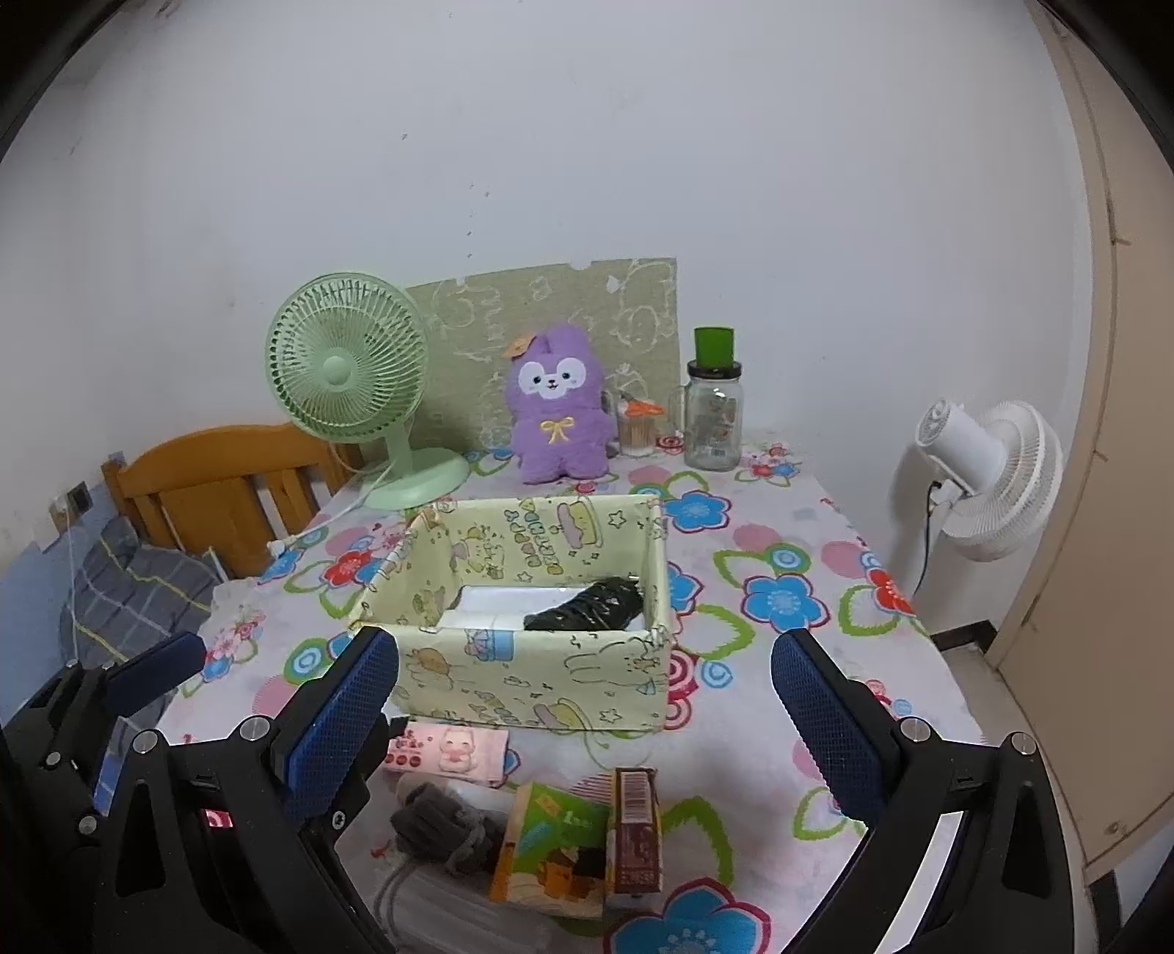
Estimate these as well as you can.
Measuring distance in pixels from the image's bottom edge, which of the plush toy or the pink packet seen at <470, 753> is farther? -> the plush toy
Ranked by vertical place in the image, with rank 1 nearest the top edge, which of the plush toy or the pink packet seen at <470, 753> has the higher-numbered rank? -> the pink packet
